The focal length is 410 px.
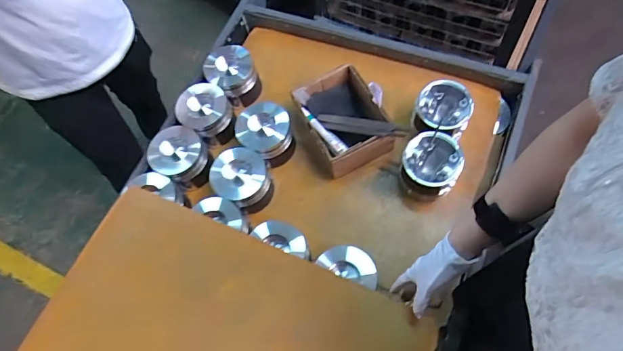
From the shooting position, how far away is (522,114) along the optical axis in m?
0.863

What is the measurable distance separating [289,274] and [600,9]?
1459 millimetres

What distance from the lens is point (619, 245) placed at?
10.51 inches

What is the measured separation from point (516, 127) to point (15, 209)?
1.921 meters

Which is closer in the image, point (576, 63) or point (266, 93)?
point (266, 93)

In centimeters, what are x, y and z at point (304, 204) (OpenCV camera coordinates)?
(-1.5, 6.4, 89.2)

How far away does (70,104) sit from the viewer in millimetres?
1067

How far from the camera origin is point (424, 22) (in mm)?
1374

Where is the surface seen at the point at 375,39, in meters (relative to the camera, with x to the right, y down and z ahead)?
(0.235, -0.499, 1.516)

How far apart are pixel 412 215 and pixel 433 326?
0.252m

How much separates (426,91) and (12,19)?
840 mm

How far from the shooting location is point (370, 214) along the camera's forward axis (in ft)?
2.815

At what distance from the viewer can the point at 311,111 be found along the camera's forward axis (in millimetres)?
946

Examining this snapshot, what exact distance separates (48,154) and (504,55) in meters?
1.867

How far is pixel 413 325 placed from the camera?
65.9cm

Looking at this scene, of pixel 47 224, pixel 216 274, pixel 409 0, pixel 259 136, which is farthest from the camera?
pixel 47 224

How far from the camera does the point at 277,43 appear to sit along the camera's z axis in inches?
42.57

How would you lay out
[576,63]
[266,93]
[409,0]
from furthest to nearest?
[576,63]
[409,0]
[266,93]

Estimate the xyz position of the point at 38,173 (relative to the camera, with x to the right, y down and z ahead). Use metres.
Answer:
(-1.197, -0.007, 1.807)

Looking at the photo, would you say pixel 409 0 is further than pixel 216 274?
Yes

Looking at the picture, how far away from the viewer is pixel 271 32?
1.089 m

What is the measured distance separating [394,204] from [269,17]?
58.7 centimetres

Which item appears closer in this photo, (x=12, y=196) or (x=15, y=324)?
(x=15, y=324)
